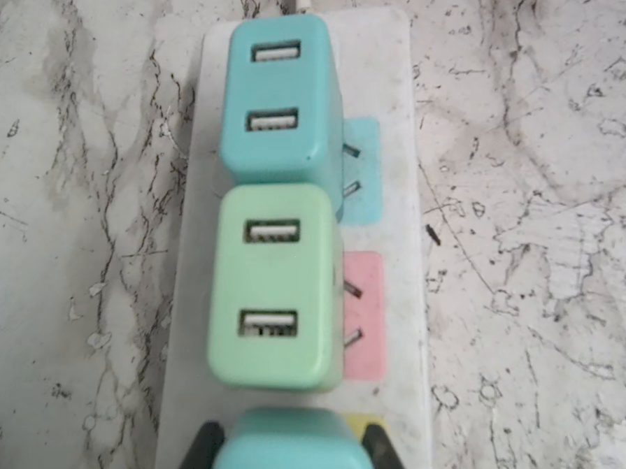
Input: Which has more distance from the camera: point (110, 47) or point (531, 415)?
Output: Point (110, 47).
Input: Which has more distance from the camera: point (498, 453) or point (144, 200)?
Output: Point (144, 200).
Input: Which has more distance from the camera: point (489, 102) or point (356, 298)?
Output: Point (489, 102).
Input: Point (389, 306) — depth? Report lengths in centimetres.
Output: About 13.5 cm.
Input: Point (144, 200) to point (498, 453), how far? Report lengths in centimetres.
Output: About 14.6 cm, straight-line.
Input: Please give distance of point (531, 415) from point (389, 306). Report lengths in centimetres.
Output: Around 5.8 cm, point to point.
